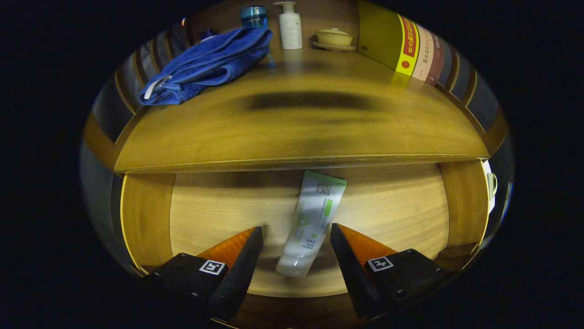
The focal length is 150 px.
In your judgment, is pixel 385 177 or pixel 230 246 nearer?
pixel 230 246

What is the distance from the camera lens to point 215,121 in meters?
0.091

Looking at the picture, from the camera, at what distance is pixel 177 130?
0.300ft

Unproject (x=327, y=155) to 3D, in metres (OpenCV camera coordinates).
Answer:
(0.016, -0.009, 0.076)

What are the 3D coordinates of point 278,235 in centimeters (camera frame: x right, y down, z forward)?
(-2.1, 8.9, 16.3)

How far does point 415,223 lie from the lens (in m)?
0.154

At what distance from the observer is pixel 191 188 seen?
7.36 inches

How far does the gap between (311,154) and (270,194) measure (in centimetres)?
12.1

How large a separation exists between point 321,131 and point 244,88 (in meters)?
0.090

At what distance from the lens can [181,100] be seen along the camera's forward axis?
10.5 centimetres

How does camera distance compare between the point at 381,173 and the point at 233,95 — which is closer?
the point at 233,95

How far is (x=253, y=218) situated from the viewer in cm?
17.1

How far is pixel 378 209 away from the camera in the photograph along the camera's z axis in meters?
0.167

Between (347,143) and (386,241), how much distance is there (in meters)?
0.169

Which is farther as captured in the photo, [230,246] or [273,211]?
[273,211]

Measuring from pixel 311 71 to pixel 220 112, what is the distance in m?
0.109

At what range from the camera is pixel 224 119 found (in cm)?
9.1
